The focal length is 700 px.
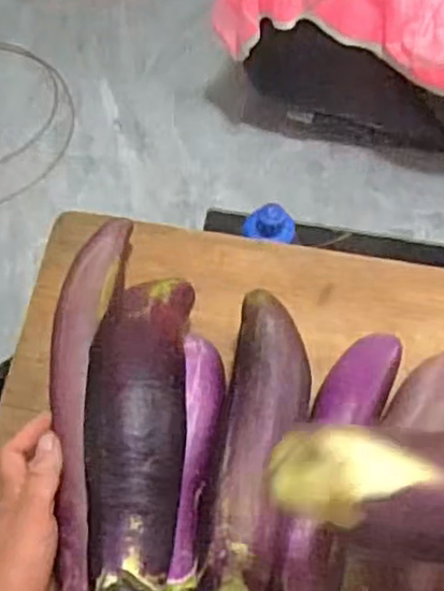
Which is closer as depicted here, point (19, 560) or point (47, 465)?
point (19, 560)

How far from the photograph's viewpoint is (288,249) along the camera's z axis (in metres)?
0.61

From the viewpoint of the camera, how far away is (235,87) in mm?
1628

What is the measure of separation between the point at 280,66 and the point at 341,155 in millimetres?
237

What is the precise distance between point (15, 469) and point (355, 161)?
51.23 inches

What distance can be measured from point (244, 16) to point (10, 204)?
25.64 inches

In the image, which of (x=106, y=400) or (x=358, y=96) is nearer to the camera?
(x=106, y=400)

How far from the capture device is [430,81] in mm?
1308

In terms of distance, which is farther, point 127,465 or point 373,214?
point 373,214

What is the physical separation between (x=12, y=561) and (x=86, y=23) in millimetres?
1652

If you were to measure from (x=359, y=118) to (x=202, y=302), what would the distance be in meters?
1.11

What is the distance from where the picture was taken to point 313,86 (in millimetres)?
1575

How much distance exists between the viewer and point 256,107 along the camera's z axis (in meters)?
1.64

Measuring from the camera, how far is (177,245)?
0.60m

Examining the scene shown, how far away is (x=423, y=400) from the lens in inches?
19.38

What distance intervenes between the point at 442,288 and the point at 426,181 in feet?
3.53

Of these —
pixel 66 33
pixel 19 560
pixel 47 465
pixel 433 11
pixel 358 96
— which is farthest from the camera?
pixel 66 33

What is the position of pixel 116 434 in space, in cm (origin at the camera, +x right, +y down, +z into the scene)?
(-6.6, 8.7, 43.3)

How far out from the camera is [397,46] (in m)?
1.31

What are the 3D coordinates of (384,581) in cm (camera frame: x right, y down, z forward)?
(9.8, 17.5, 43.2)

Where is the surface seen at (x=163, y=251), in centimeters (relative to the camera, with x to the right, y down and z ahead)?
(-5.0, -3.7, 60.2)

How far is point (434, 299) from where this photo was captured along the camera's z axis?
0.58 metres

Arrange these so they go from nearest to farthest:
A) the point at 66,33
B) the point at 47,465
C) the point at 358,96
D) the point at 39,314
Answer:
the point at 47,465
the point at 39,314
the point at 358,96
the point at 66,33
